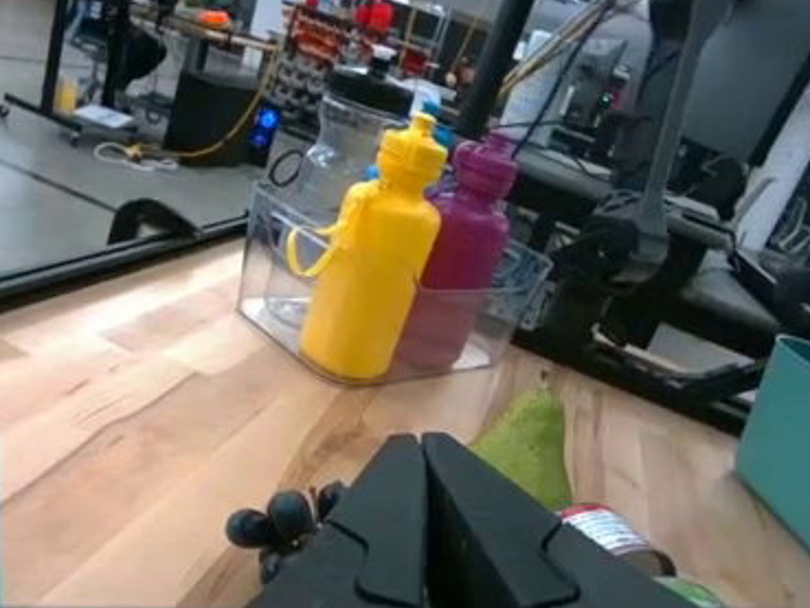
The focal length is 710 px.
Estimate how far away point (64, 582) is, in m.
0.283
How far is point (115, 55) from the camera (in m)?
3.865
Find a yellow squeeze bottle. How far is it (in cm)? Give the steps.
Location: (383, 233)
Opposite edges: (331, 371), (425, 116)
Size in pixels = sqrt((425 - 331)^2 + (371 - 116)^2) = 272 px
Actual size: about 19.4 cm
Depth = focal length * actual size / size in pixels = 710 * 19.4 / 272 = 50.6 cm
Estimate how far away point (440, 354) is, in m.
0.593
